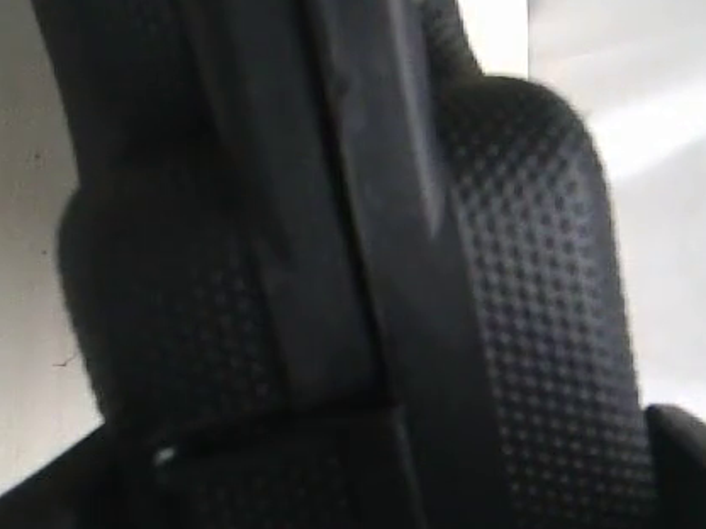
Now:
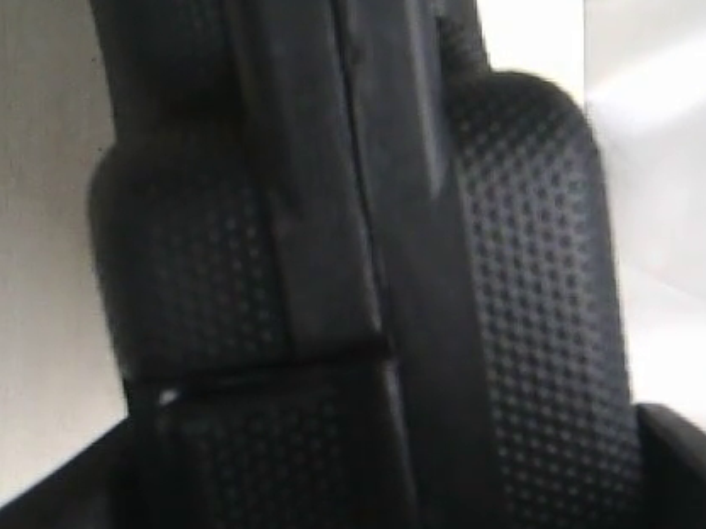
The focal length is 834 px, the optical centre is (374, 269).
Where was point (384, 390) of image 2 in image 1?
moved
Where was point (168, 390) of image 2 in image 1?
moved
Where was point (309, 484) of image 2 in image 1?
moved
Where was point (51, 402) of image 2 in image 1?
hidden
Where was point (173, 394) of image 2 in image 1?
moved
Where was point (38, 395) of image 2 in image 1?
out of view
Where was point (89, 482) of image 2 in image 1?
on the gripper
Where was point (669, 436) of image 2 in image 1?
on the gripper
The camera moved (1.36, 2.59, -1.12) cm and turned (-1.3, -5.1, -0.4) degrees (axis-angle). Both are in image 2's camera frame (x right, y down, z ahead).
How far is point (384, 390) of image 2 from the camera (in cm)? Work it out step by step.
Match in image 1: it moved, so can't triangulate
Estimated depth ≈ 9.0 cm
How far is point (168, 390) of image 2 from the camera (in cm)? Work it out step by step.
Match in image 1: it moved, so can't triangulate
Estimated depth ≈ 9.1 cm
